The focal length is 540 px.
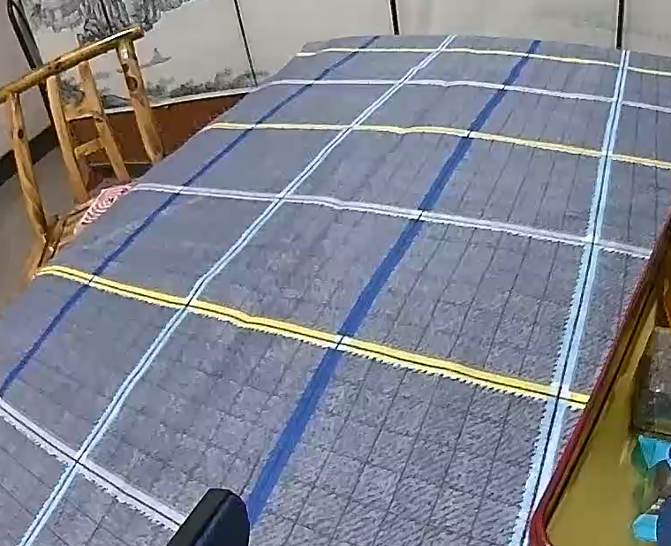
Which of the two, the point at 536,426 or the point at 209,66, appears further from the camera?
the point at 209,66

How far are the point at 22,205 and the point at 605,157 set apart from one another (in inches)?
104.23

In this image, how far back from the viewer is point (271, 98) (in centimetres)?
55.0

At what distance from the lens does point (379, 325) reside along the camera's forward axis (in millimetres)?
263

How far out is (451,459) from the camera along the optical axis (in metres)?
0.198

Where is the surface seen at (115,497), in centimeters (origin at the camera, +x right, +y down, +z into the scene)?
(-10.5, 9.6, 22.0)

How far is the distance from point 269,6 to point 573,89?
1.098 m

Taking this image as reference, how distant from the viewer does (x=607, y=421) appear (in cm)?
19.0

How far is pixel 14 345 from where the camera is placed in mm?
331

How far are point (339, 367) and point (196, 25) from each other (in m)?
1.502

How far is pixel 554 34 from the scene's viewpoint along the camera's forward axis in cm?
99.7

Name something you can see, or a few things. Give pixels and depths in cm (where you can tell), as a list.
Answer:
- wooden chair [78, 133]
- blue plaid tablecloth [325, 310]: 28.0 cm

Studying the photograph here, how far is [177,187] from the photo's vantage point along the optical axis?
0.436 metres

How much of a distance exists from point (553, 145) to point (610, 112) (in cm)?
8.6

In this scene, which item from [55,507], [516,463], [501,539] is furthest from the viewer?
[55,507]

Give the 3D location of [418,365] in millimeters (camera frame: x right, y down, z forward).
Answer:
(37, 41, 239)

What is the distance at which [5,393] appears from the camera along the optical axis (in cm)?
29.6

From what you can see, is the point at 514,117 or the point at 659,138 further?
the point at 514,117
